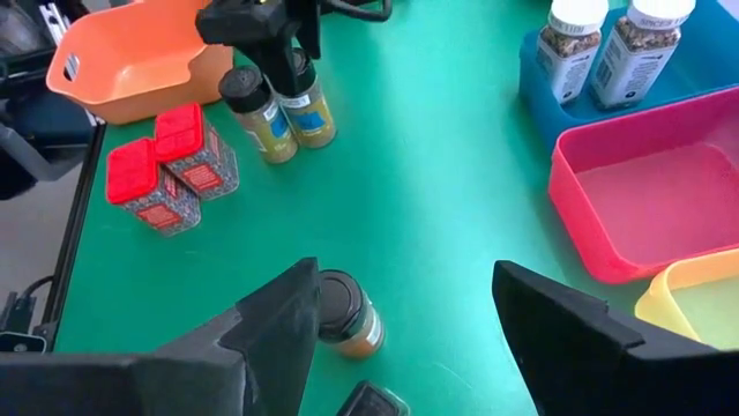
What distance separates the spot at x=232, y=276 from the camera in meters?
Answer: 0.375 m.
From the camera, how far is the spot at x=499, y=143 in meters?
Answer: 0.402 m.
The dark-capped jars at pixel x=277, y=113 — depth in meters?
Answer: 0.380 m.
How far is the dark-capped jars at pixel x=277, y=113 to the spot at x=472, y=363 in meters?
Answer: 0.295 m.
How far apart, point to point, are the spot at x=60, y=59 and the spot at x=232, y=276 in meters?
Answer: 0.374 m.
Out of the spot at x=472, y=363 and the spot at x=60, y=59, which is closer in?
Answer: The spot at x=472, y=363.
Measure the spot at x=499, y=143 to the spot at x=710, y=216, straight line. Use meters.
Answer: 0.195 m.
Work out how far the spot at x=644, y=173 is from the camera's viewpoint. Use meters.
Answer: 0.357 m.
